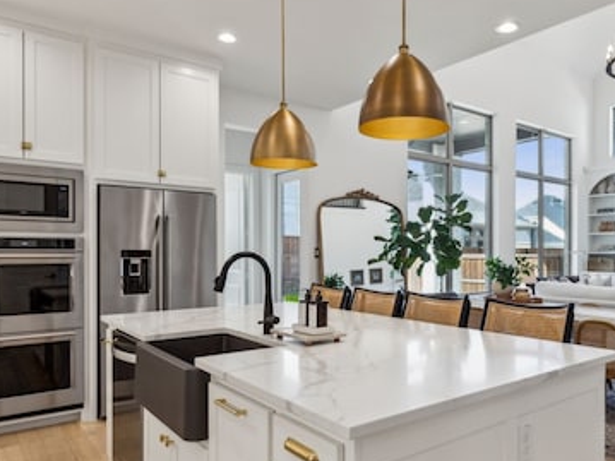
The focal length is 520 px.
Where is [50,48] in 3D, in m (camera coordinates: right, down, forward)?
(-1.73, -1.24, 3.89)

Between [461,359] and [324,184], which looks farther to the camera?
[324,184]

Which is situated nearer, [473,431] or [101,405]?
[473,431]

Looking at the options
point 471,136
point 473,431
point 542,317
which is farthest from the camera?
point 471,136

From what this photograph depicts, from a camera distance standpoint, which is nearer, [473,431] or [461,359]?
[473,431]

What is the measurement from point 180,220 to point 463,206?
9.91ft

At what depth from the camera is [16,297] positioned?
3.71m

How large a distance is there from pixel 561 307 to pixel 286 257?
12.7 ft

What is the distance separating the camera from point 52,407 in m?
3.82

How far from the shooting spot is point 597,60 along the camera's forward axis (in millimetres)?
8954

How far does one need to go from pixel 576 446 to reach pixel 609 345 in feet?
6.72

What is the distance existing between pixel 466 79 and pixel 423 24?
149 inches

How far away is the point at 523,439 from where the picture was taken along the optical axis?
143 cm

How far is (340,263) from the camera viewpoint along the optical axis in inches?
233

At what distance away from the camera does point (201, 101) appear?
4.43 metres

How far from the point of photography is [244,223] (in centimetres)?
626

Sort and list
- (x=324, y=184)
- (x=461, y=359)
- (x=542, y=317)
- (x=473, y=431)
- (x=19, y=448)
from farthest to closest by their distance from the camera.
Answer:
(x=324, y=184) > (x=19, y=448) > (x=542, y=317) > (x=461, y=359) > (x=473, y=431)

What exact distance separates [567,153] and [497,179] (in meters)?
2.44

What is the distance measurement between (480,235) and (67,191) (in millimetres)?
5504

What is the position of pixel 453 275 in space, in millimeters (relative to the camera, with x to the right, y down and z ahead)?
(2068, 633, 7027)

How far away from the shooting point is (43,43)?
3.87m

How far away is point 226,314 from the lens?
3052 millimetres

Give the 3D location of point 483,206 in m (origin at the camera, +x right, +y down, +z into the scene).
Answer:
(2.64, -0.35, 7.41)
